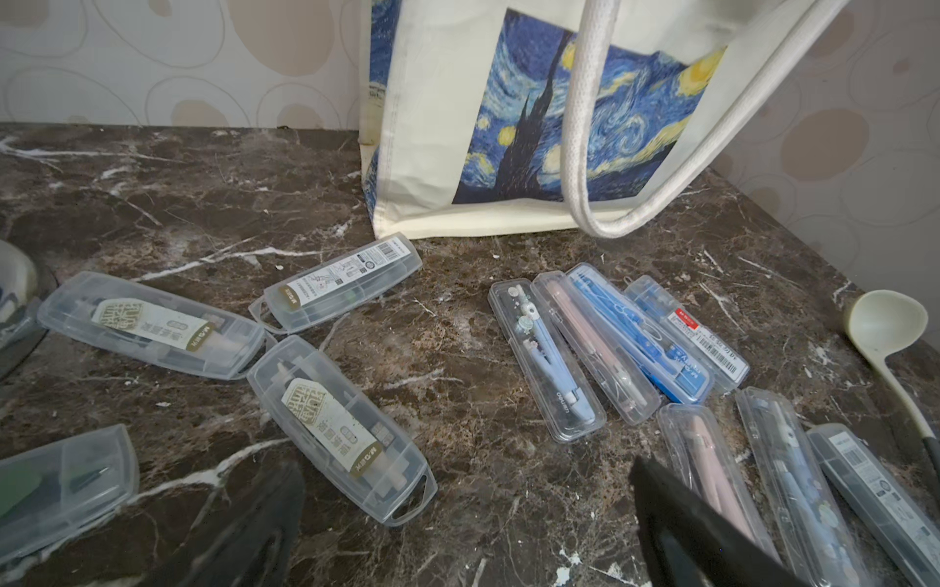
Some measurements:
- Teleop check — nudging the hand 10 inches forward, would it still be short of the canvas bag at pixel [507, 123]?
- no
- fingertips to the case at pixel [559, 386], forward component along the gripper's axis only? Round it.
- Roughly 14 centimeters.
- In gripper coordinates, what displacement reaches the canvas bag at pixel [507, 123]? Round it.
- Shift 3 centimeters right, 8 centimeters up and 20 centimeters forward.
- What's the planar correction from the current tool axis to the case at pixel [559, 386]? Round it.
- Aligning the claw with the case at pixel [559, 386] in the end effector's frame takes 7 centimeters right and 9 centimeters down.
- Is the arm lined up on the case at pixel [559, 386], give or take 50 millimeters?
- no
